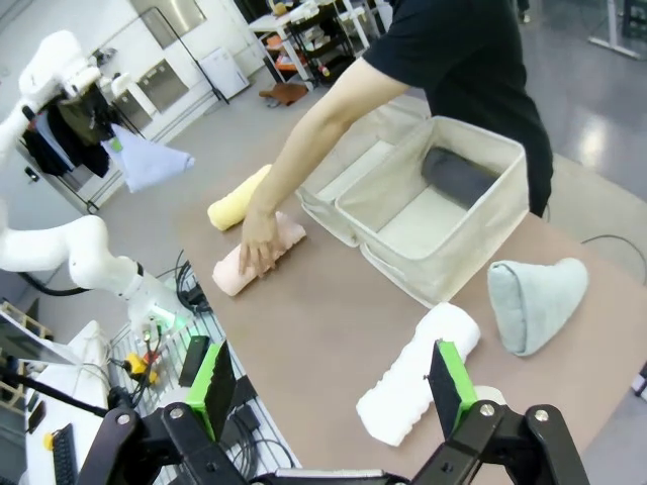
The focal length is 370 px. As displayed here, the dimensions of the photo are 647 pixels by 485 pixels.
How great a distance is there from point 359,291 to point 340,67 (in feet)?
9.715

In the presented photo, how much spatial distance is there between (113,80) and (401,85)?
626 mm

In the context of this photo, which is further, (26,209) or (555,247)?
(26,209)

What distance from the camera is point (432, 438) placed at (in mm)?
472

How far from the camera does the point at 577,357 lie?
43.7cm

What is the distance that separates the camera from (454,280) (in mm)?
564

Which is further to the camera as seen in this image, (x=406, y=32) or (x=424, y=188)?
(x=424, y=188)

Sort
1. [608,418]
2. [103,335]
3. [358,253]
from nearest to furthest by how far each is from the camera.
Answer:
[608,418] < [358,253] < [103,335]

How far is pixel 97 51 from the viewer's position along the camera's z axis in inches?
115.82

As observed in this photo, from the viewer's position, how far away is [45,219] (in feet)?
11.080

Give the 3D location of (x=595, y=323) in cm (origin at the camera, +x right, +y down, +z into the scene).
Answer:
(41.9, 11.1, 44.9)

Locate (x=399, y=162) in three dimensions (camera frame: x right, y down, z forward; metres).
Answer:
(0.143, -0.169, 0.671)

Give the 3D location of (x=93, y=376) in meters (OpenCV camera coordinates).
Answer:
(-0.746, 0.404, 0.978)

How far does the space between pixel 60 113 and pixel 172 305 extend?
3.175m

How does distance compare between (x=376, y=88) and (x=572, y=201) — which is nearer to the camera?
(x=376, y=88)

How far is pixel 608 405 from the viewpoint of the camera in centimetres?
37.5

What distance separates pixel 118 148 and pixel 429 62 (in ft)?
2.330

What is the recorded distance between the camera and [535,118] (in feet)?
2.131

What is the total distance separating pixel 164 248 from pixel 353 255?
231.8cm

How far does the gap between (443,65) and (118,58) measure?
395.7cm

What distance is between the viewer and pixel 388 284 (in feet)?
2.161

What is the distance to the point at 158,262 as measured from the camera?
8.496ft

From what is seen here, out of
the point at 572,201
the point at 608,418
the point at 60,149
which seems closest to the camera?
the point at 608,418
